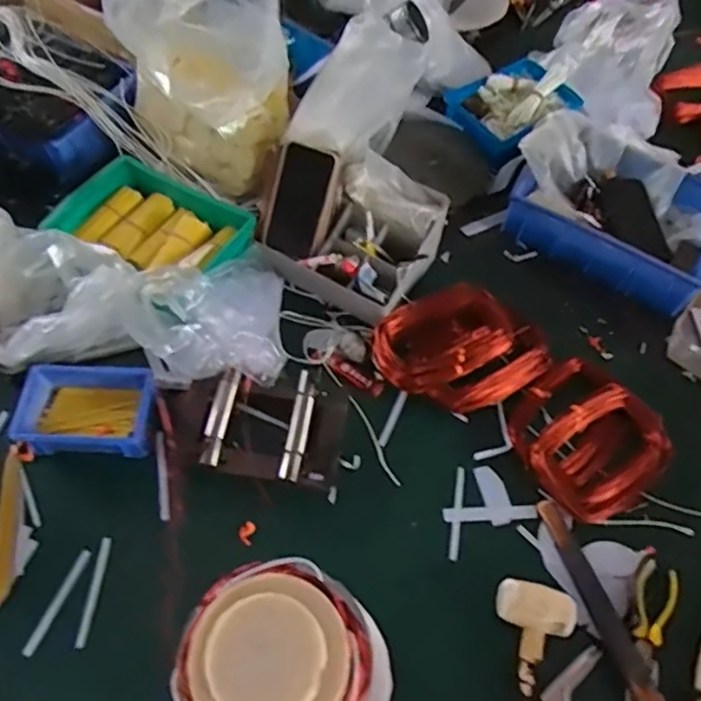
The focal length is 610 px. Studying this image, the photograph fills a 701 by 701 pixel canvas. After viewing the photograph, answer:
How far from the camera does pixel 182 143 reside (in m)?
0.894

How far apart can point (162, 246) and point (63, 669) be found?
0.509 m

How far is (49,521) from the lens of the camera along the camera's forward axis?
685 mm

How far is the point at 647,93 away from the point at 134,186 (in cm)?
87.4

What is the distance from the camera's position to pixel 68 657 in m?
0.621

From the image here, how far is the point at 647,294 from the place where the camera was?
0.855 meters

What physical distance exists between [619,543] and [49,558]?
640 mm

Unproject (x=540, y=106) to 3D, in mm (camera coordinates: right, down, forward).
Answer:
(314, -405, 1008)

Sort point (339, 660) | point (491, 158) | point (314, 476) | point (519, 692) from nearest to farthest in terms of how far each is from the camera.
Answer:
point (339, 660) → point (519, 692) → point (314, 476) → point (491, 158)

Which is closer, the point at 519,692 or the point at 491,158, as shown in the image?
the point at 519,692

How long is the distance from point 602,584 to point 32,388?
69.8 cm

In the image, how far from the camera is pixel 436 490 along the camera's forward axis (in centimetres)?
73.0

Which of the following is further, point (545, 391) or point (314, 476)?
point (545, 391)

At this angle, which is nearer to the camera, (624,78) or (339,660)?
(339,660)

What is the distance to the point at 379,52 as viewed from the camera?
741mm

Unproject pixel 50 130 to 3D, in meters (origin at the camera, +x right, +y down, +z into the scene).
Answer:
(-0.410, -0.301, 0.831)

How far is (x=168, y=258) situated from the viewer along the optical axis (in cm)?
82.0

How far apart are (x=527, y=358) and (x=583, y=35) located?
2.123 ft

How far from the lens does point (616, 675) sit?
63.1cm

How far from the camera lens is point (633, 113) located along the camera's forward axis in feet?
3.464

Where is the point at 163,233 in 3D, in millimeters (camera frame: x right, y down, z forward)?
(-259, -162, 842)

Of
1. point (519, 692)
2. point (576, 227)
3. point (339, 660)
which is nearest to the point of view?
point (339, 660)

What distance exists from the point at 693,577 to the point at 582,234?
18.45 inches
